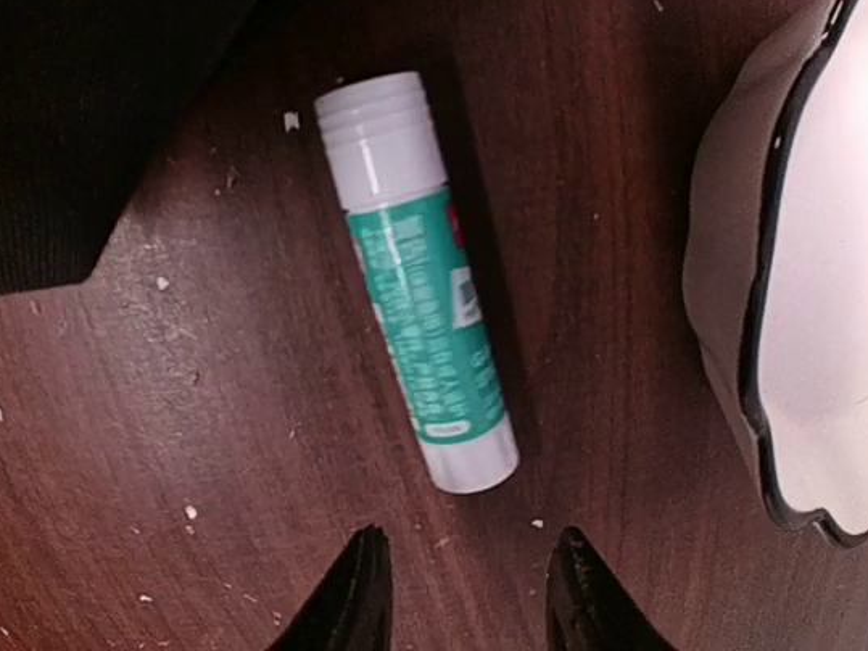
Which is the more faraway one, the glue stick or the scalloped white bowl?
The scalloped white bowl.
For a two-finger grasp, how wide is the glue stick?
1.9 cm.
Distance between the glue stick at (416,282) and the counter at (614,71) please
6.2 cm.
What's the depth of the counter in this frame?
10.9 cm.
